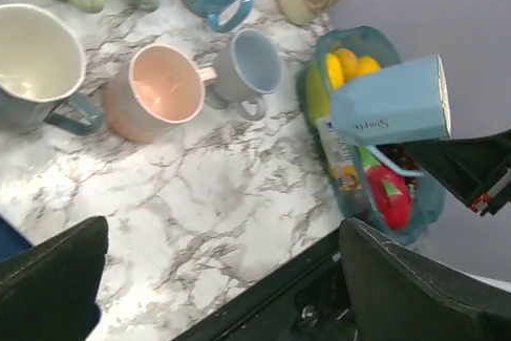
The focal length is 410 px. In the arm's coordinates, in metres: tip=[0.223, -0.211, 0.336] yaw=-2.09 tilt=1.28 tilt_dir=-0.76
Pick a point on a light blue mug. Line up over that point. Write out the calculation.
Light blue mug: pixel (235, 86)
Spot straight below the gripper: (23, 279)
Gap right in the image ≈ 0.186 m
Gap up in the image ≈ 0.234 m
Image right, in the arm's axes = (cos(yaw), sin(yaw)) = (cos(-2.09), sin(-2.09)) = (-0.496, -0.868)
Image up, in the arm's axes = (-sin(yaw), cos(yaw)) = (0.868, -0.496)
Move = gap right * image right + gap up * image up = 0.186 * (-0.496, -0.868) + 0.234 * (0.868, -0.496) = (0.111, -0.278) m
New position = tip + move = (0.223, -0.211) + (0.111, -0.278) = (0.334, -0.489) m
Distance to move = sqrt(0.111^2 + (-0.278)^2) = 0.299 m
Lined up before the move (within 0.02 m)? 0.299 >= 0.02, so no
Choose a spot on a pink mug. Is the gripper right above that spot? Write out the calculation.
Pink mug: pixel (154, 96)
Spot straight below the gripper: (23, 279)
Gap right in the image ≈ 0.104 m
Gap up in the image ≈ 0.214 m
Image right, in the arm's axes = (cos(yaw), sin(yaw)) = (cos(-2.09), sin(-2.09)) = (-0.496, -0.868)
Image up, in the arm's axes = (-sin(yaw), cos(yaw)) = (0.868, -0.496)
Move = gap right * image right + gap up * image up = 0.104 * (-0.496, -0.868) + 0.214 * (0.868, -0.496) = (0.134, -0.196) m
New position = tip + move = (0.223, -0.211) + (0.134, -0.196) = (0.357, -0.407) m
Distance to move = sqrt(0.134^2 + (-0.196)^2) = 0.237 m
Lined up (within 0.02 m)? 0.237 >= 0.02, so no
